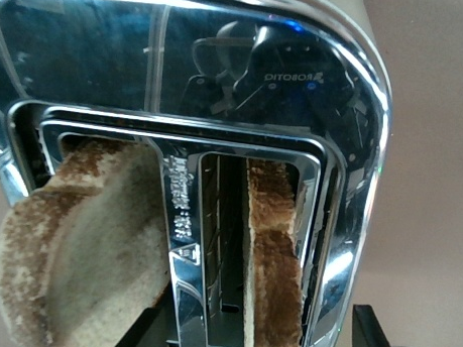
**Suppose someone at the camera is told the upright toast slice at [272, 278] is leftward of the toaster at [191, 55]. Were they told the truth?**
No

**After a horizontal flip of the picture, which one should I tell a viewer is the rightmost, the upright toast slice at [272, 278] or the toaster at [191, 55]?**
The toaster

